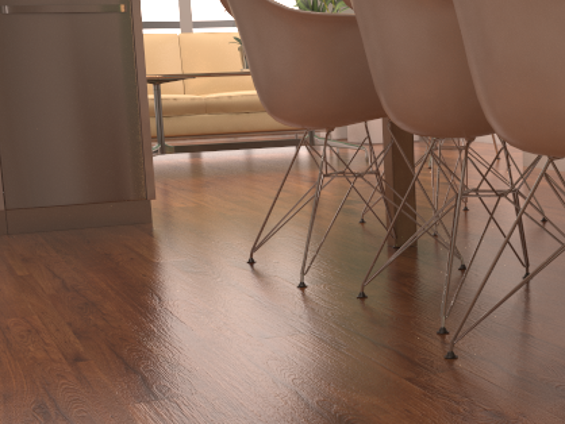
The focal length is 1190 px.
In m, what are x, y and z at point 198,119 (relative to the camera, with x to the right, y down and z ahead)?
(-0.55, -0.61, 8.11)

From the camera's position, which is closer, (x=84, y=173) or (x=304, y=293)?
(x=304, y=293)

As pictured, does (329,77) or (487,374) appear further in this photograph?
(329,77)

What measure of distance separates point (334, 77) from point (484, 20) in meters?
1.21

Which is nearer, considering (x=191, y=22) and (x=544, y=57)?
(x=544, y=57)

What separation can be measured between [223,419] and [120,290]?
133 cm

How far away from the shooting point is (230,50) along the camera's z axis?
875 centimetres

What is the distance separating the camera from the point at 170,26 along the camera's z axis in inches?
389

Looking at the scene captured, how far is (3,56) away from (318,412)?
2.87 metres

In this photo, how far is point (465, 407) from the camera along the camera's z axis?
2.00 metres

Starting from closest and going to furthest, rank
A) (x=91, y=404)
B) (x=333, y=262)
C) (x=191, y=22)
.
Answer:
(x=91, y=404)
(x=333, y=262)
(x=191, y=22)

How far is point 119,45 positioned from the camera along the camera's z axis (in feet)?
15.3

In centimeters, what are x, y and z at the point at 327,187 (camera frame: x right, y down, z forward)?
(22, -12, 585)

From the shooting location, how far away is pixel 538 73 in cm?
194

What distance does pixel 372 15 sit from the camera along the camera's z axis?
2.67 m

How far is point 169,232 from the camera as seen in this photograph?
14.6ft

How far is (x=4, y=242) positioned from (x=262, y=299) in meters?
1.63

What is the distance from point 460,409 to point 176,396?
53 cm

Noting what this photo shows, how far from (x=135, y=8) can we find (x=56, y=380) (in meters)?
2.54

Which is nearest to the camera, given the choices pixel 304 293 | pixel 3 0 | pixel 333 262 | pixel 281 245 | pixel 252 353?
pixel 252 353

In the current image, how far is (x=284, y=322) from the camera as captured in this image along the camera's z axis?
2781 millimetres

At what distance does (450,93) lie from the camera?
2.58 m

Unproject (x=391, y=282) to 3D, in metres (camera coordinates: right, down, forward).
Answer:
(0.29, 0.19, 3.21)
